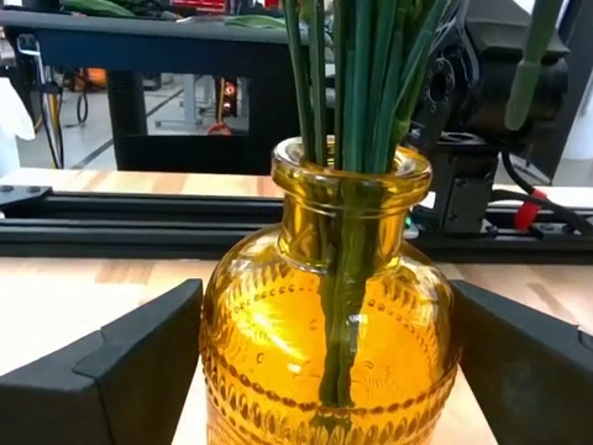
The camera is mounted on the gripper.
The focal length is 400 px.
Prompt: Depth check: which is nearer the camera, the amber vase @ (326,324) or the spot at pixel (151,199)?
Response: The amber vase @ (326,324).

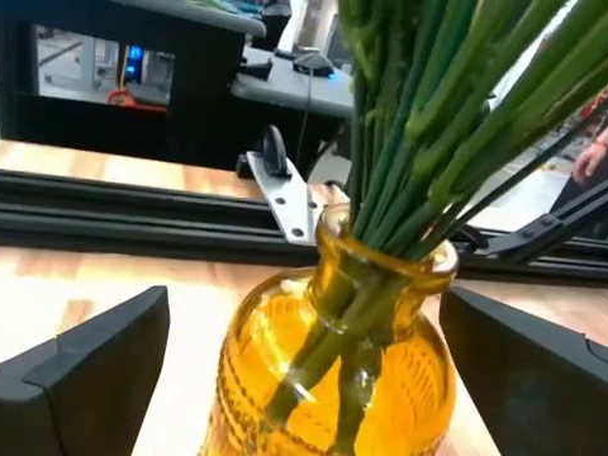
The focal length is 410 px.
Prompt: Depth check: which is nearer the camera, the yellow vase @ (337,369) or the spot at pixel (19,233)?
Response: The yellow vase @ (337,369).

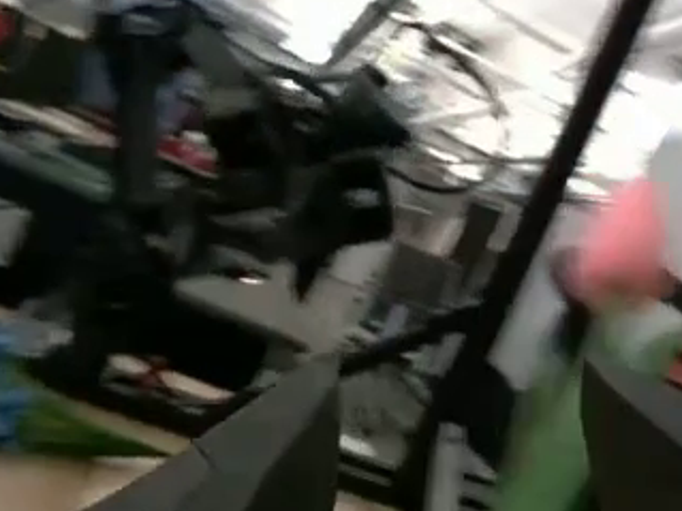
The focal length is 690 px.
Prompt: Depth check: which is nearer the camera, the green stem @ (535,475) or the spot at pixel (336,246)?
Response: The green stem @ (535,475).

